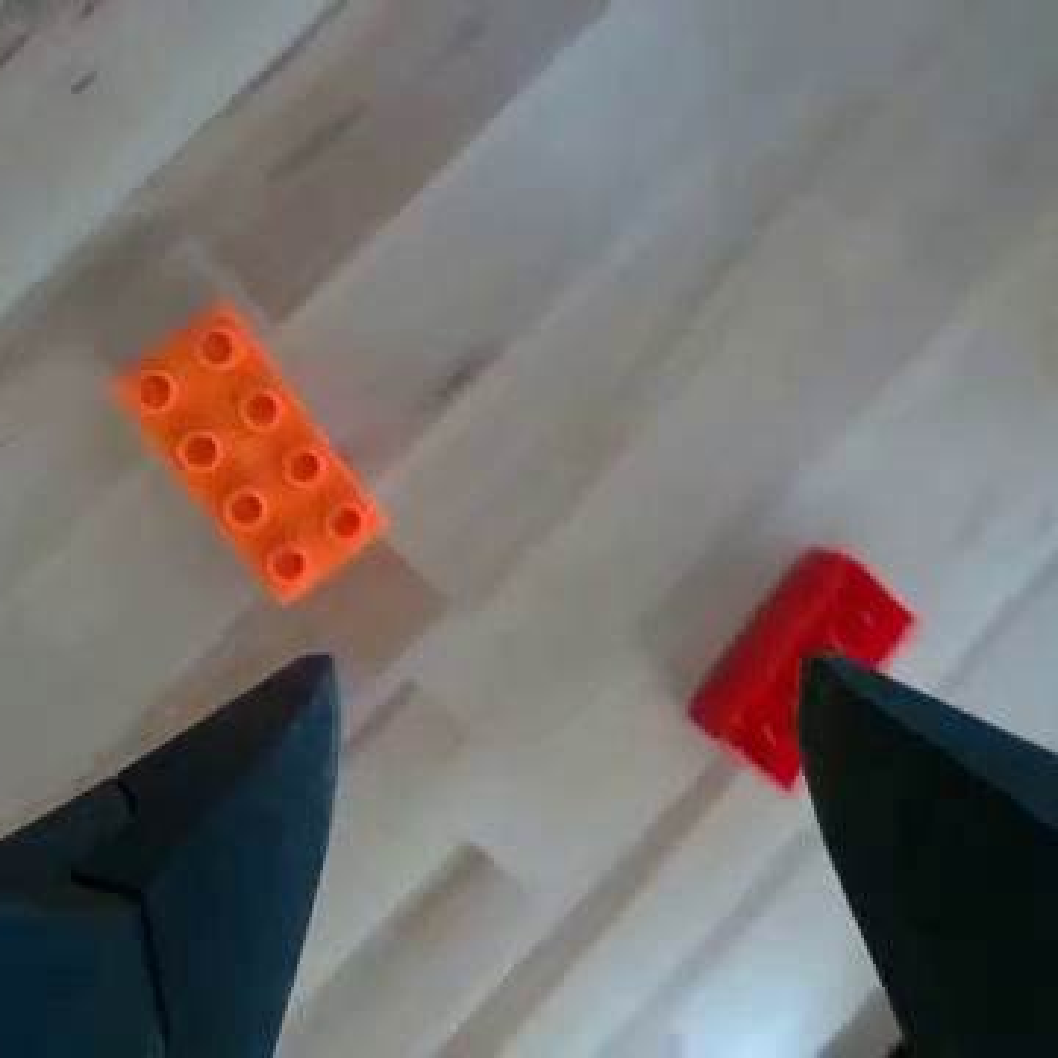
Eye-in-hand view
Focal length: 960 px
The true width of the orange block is 3.0 centimetres.
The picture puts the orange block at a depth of 20.9 centimetres.
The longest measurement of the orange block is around 6.3 centimetres.
